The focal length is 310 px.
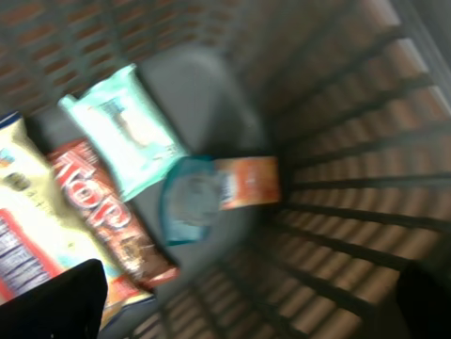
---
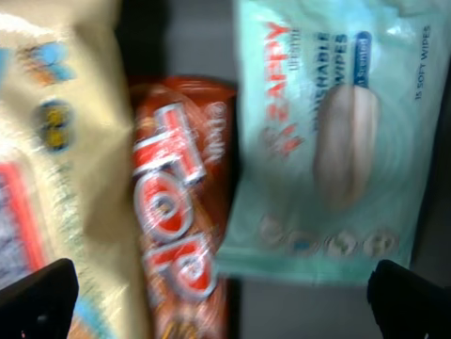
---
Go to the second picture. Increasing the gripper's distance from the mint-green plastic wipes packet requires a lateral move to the left.
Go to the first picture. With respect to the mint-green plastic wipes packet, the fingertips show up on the right side of the frame.
